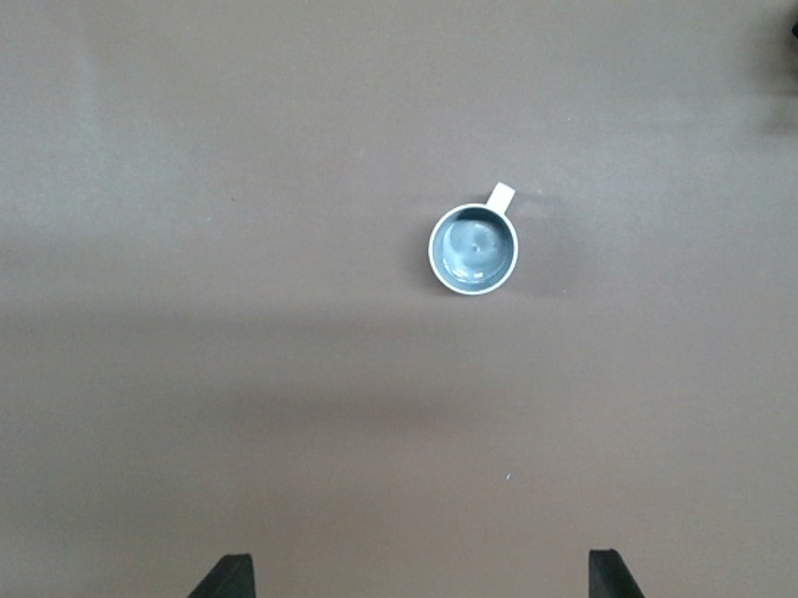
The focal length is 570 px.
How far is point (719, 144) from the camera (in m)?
0.59
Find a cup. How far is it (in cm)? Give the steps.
Pixel: (473, 245)
Edge pixels: (473, 204), (473, 293)
Apparent span = 293 − 204 = 89 px
Real span ≈ 9.2 cm
Distance from the camera = focal length × real span / apparent span = 570 × 9.2 / 89 = 58.9 cm
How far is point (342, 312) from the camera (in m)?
0.65
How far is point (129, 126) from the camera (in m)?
0.62
